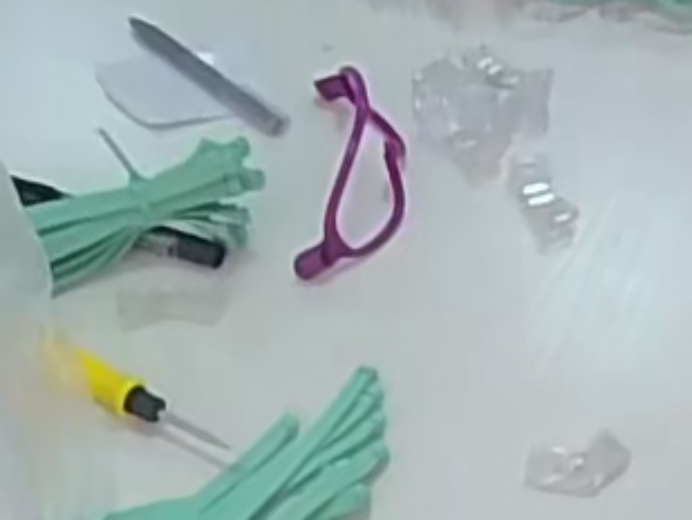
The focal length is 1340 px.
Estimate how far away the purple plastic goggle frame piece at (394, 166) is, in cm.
74.4
